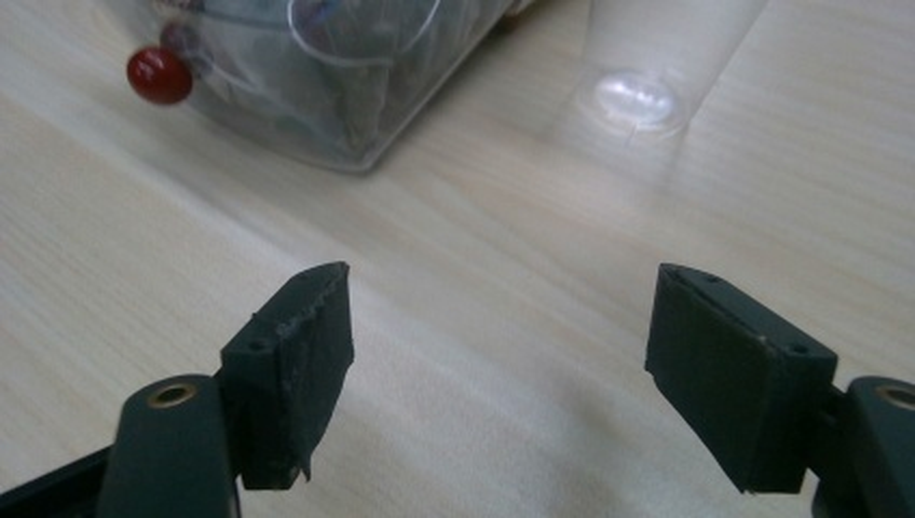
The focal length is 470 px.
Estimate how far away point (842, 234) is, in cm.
15.9
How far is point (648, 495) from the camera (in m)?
0.111
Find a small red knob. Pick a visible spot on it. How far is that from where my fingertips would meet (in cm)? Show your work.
Where the fingertips would meet: at (493, 286), depth ≈ 11.2 cm
Small red knob: at (160, 78), depth ≈ 13.9 cm
Forward = object depth - fingertip depth = 13.9 - 11.2 = 2.7 cm
Right of the fingertips ≈ -9.7 cm
Down from the fingertips ≈ -6.0 cm
Straight-line distance = sqrt(forward^2 + right^2 + down^2) = sqrt(2.7^2 + (-9.7)^2 + (-6.0)^2) = 11.7 cm
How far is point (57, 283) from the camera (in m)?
0.136
